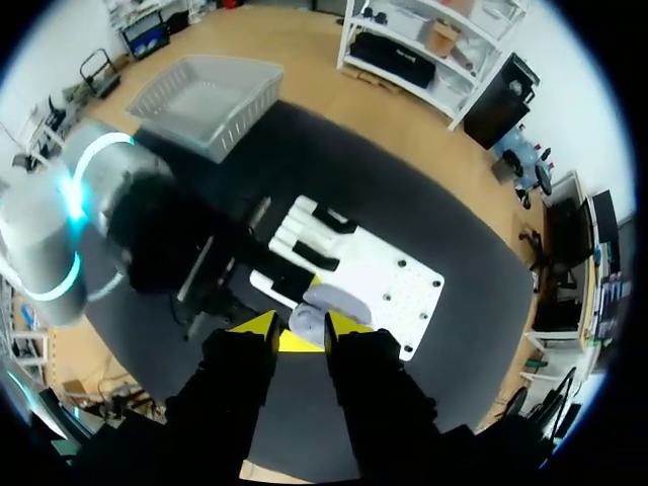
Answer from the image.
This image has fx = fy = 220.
Question: Give the depth of the spot at pixel x=282, y=91 relative to the camera. No need to be exact.
Answer: The camera is 137 cm from the spot at pixel x=282, y=91.

Question: Guess how far the spot at pixel x=340, y=257 is from the lens. No need to be exact.
Answer: That's 33 cm.

Question: i need the depth for the spot at pixel x=355, y=81
No need to be exact.
Answer: The spot at pixel x=355, y=81 sits about 145 cm away.

Question: Is the spot at pixel x=289, y=178 less than 60 cm out from the lens?
Answer: Yes

Question: I'd like the distance from the camera to the spot at pixel x=424, y=197. No need to be exact.
Answer: The spot at pixel x=424, y=197 sits about 37 cm away.

Question: Find the distance between the spot at pixel x=254, y=273 and the camera. No need to be exact.
Answer: Somewhere near 31 cm.

